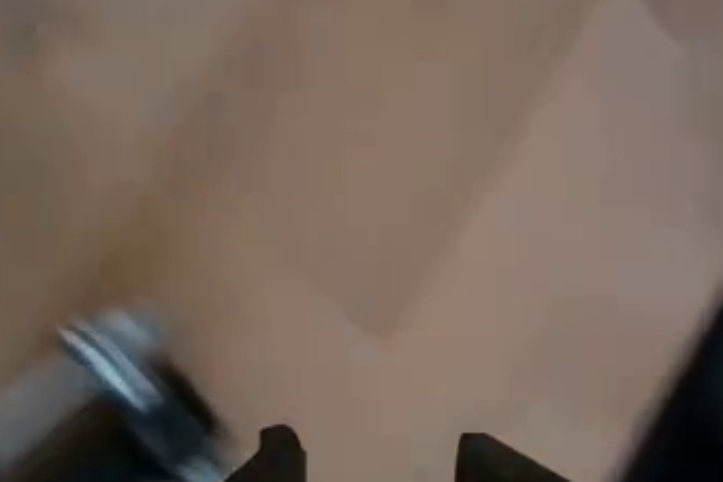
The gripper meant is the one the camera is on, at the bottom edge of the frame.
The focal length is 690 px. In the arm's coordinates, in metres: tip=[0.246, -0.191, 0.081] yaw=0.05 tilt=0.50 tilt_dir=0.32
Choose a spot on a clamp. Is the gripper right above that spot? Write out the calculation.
Clamp: pixel (129, 436)
Going straight down, the gripper lands at: (197, 353)
Error right in the image: about -0.020 m
Error up in the image: about -0.020 m
Image right, in the arm's axes = (cos(yaw), sin(yaw)) = (cos(0.05), sin(0.05)) = (0.999, 0.050)
Image up, in the arm's axes = (-sin(yaw), cos(yaw)) = (-0.050, 0.999)
Move = error right * image right + error up * image up = -0.020 * (0.999, 0.050) + (-0.020) * (-0.050, 0.999) = (-0.019, -0.021) m
Target = tip + move = (0.246, -0.191) + (-0.019, -0.021) = (0.227, -0.212) m
Distance to move = sqrt((-0.019)^2 + (-0.021)^2) = 0.028 m
Lined up (within 0.02 m)? 0.028 >= 0.02, so no
